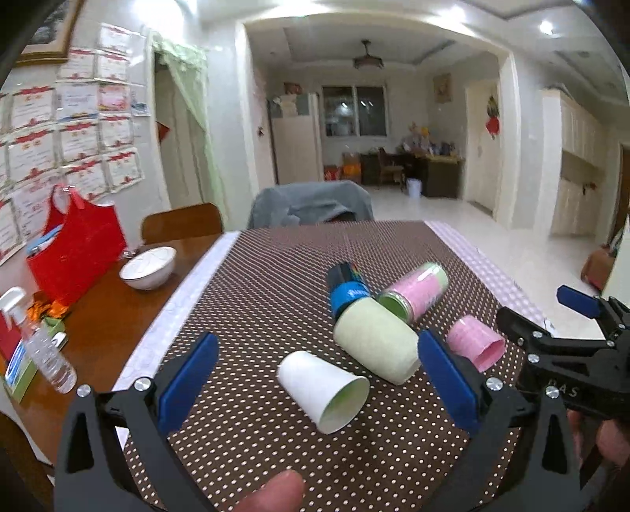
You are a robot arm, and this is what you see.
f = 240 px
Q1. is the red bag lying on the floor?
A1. no, it's up on the wooden surface

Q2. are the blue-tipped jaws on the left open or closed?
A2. they're open, with a wide gap between the two blue pads.

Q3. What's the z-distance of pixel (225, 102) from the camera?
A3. The camera is 1.814 meters from pixel (225, 102).

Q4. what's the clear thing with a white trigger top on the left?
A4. it's a spray bottle.

